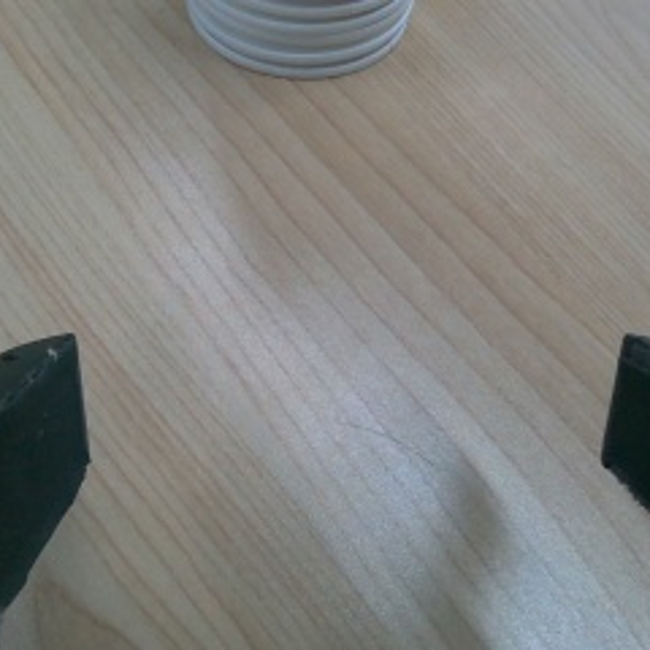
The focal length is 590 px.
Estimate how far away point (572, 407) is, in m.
0.14
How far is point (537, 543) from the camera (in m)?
0.12
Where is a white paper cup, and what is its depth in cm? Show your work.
Pixel: (301, 39)
Opposite edges: (204, 39), (399, 39)
Span in pixels = 399 - 204 = 195 px
Real span ≈ 6.0 cm
Depth = focal length × real span / span in pixels = 590 × 6.0 / 195 = 18.2 cm
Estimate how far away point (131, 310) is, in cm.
14.2
